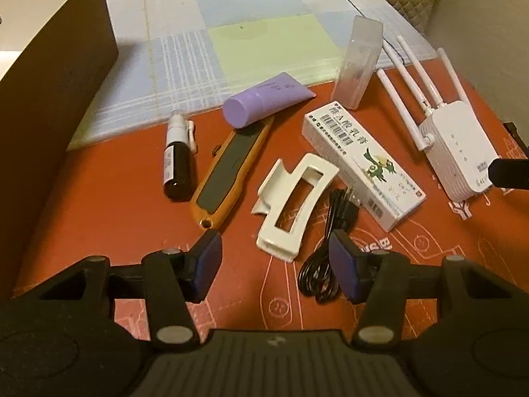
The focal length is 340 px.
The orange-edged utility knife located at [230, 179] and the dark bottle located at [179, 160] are 4.6 cm apart.
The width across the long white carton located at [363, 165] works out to 4.5 cm.
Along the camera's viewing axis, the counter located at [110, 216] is 26.3 cm out.
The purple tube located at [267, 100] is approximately 3.1 cm in width.
